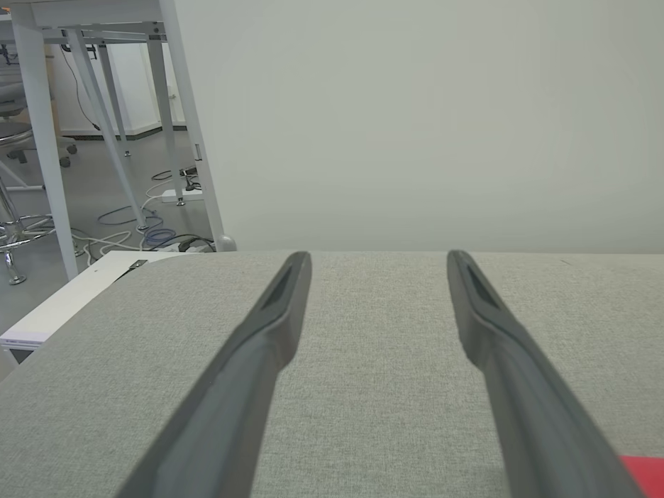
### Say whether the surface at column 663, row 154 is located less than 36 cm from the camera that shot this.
no

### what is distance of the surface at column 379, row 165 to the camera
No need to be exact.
67 cm

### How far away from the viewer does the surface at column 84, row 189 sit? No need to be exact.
203 cm

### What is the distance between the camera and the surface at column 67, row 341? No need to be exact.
40 cm

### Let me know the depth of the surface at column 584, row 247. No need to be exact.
68 cm

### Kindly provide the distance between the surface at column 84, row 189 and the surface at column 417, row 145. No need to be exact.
209 cm

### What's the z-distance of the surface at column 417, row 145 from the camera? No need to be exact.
64 cm

